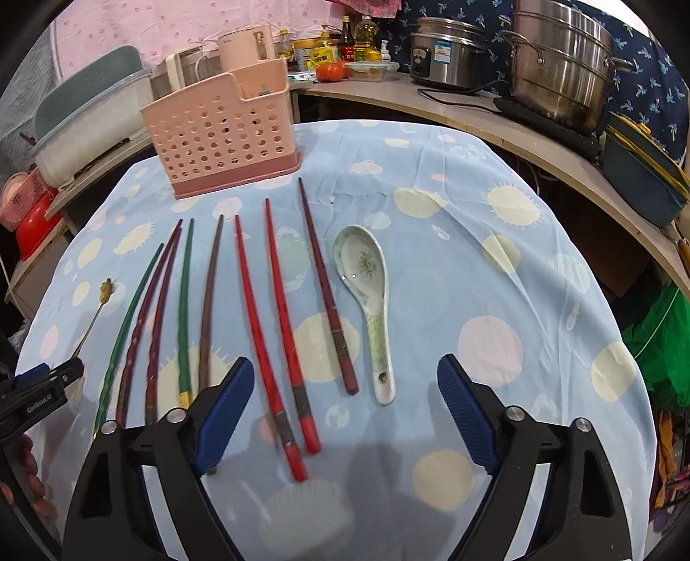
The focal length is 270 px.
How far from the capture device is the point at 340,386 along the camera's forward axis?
147mm

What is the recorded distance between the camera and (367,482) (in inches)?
4.37

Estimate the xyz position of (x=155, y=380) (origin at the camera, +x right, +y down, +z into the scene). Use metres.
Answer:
(-0.134, 0.063, 0.145)

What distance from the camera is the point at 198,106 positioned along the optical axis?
21.1 cm

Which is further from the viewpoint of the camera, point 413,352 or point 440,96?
point 440,96

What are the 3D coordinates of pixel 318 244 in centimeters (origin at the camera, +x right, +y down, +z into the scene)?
(-2.3, -3.8, 21.7)

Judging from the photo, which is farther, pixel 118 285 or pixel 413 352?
pixel 118 285

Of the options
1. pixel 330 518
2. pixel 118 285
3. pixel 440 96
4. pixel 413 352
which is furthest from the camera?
pixel 440 96

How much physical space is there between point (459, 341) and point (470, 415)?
8.5 centimetres

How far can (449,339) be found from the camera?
158 millimetres

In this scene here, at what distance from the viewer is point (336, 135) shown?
344 mm

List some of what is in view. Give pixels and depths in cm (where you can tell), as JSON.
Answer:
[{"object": "rice cooker", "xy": [448, 52]}, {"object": "white ceramic soup spoon", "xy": [367, 294], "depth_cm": 18.4}, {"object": "chopsticks", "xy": [286, 330], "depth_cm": 16.7}, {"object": "gold spoon", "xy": [106, 291]}, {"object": "counter", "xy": [474, 108], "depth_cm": 48.3}]

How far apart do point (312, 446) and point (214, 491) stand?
66mm

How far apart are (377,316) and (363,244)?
0.170 feet

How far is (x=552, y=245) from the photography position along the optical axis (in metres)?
0.196

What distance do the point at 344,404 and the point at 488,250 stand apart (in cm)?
15.5

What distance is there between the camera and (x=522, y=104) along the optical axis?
0.416 m

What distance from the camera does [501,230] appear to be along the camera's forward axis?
0.209m
